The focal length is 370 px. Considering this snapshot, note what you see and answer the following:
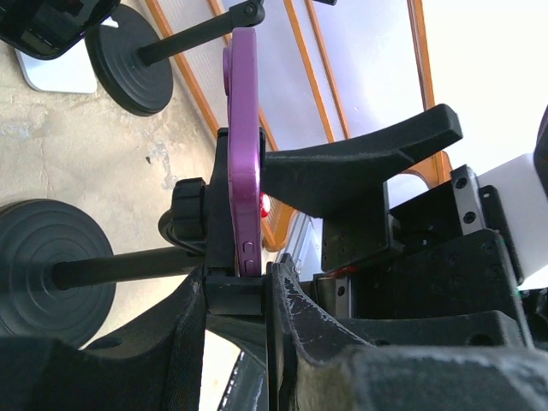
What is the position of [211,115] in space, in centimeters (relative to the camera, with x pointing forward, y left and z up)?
(48.8, 8.4, 12.0)

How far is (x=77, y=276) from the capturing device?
0.240m

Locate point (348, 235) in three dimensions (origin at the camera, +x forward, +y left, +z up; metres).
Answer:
(0.207, -0.042, -0.017)

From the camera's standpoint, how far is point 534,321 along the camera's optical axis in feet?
0.623

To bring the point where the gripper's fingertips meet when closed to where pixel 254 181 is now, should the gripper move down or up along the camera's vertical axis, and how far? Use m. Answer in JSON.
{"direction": "up", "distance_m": 0.033}

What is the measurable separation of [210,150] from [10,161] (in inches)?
11.06

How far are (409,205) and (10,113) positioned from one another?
272 mm

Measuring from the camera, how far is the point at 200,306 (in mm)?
108

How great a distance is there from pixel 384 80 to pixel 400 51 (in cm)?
5.4

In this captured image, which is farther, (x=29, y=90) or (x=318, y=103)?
(x=318, y=103)

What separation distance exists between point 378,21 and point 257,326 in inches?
25.04

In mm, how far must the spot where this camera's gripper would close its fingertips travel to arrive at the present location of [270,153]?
72

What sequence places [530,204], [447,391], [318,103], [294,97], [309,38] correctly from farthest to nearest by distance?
[294,97]
[309,38]
[318,103]
[530,204]
[447,391]

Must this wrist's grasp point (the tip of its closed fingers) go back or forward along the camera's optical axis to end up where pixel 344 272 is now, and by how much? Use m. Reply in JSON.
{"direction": "forward", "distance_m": 0.055}

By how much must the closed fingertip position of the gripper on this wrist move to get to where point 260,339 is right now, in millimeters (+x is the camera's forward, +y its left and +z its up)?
(14, -6, -33)

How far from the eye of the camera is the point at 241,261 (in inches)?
5.09

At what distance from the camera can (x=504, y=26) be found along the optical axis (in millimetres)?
595

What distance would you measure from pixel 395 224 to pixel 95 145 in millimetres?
261

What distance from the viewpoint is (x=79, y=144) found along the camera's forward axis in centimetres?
30.2

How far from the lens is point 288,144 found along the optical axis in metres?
0.730

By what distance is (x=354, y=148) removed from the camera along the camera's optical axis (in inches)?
7.62

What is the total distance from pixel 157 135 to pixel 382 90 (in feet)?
1.520

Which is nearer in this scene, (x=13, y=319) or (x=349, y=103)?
(x=13, y=319)

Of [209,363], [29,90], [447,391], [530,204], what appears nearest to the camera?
[447,391]

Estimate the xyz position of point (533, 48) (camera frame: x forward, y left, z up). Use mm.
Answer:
(601, -418, 253)

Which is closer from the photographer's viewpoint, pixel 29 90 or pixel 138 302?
pixel 29 90

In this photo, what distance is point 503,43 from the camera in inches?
23.92
